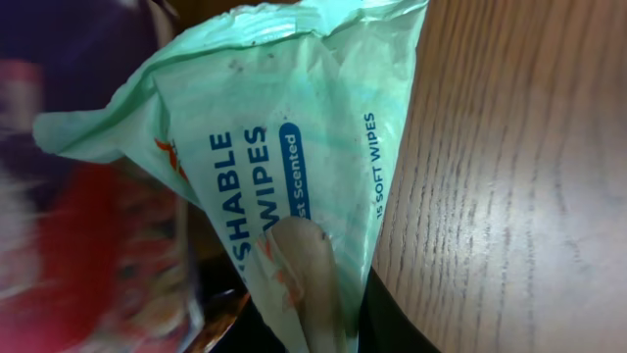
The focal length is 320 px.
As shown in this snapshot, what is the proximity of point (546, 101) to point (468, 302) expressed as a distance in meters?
0.097

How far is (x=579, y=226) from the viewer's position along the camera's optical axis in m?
0.145

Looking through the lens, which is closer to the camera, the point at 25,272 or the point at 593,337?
the point at 25,272

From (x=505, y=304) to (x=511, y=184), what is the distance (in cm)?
6.0

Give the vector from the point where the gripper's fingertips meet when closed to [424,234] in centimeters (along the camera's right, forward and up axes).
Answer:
(5.2, 4.9, 0.8)

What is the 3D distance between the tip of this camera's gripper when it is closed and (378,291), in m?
0.028

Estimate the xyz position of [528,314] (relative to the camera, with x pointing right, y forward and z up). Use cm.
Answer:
(10.7, 15.4, -6.8)

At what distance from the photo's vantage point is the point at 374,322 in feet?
0.204

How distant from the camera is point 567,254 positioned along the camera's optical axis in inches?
5.81

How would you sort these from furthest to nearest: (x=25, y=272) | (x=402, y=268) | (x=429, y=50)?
(x=402, y=268)
(x=429, y=50)
(x=25, y=272)

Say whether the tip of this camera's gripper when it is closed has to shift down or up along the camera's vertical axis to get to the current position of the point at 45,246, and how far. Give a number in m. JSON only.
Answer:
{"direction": "up", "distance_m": 0.017}

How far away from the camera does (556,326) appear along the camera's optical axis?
0.512 ft

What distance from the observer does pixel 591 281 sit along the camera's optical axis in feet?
0.495

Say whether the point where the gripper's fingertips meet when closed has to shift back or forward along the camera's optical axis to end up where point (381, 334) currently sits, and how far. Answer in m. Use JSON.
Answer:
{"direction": "back", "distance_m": 0.037}

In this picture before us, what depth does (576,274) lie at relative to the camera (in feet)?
0.491

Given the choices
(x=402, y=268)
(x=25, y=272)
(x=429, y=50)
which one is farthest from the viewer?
(x=402, y=268)

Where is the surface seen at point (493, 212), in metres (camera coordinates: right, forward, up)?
(0.082, 0.142, -0.017)

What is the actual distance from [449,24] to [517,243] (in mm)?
103

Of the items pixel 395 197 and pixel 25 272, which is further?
pixel 395 197

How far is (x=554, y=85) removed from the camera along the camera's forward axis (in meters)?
0.131

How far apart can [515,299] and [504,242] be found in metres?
0.031

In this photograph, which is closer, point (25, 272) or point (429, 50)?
point (25, 272)

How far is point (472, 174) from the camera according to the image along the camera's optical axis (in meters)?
0.138

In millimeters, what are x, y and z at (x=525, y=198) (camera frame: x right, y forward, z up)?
(96, 141, -11)

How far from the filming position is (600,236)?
0.146m

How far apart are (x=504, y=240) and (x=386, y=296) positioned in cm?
10.4

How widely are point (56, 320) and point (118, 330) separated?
0.016m
